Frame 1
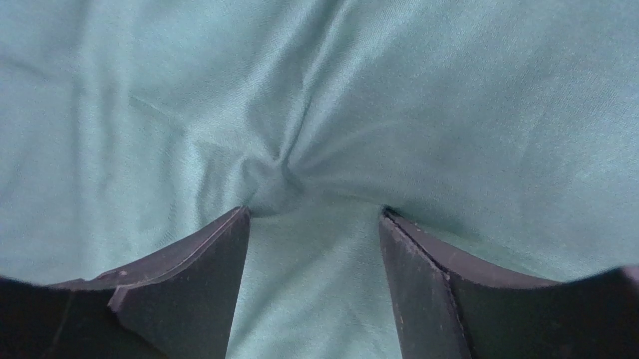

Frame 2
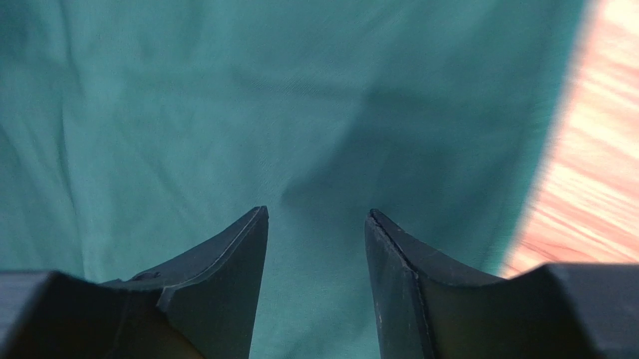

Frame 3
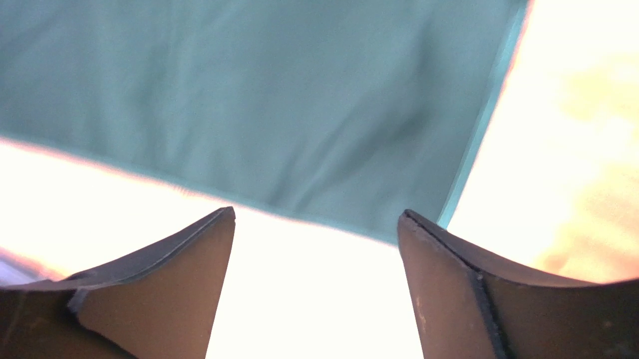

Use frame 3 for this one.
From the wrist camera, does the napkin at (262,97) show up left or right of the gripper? left
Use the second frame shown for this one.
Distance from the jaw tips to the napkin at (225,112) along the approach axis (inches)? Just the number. 1.6
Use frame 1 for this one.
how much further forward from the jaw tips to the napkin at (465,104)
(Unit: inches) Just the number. 1.1
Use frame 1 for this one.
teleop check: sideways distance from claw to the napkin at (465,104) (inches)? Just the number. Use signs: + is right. 2.5
